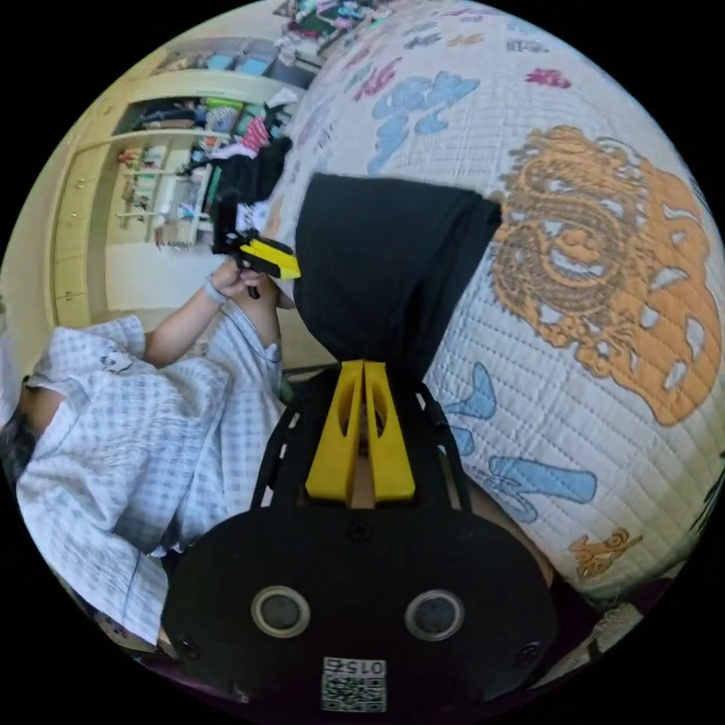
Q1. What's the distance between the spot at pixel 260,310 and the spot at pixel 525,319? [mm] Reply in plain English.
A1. Around 523 mm, point to point.

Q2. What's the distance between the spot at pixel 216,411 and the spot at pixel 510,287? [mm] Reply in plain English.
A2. Around 346 mm, point to point.

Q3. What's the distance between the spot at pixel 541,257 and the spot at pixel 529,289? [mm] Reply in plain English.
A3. Around 20 mm, point to point.

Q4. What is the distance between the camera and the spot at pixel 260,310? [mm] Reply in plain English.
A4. I'd estimate 473 mm.

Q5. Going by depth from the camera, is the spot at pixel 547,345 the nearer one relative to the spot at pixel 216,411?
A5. yes

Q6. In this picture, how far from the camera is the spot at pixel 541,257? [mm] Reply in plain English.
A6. I'd say 80 mm.

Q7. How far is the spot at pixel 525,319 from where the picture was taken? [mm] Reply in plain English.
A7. Maybe 93 mm.

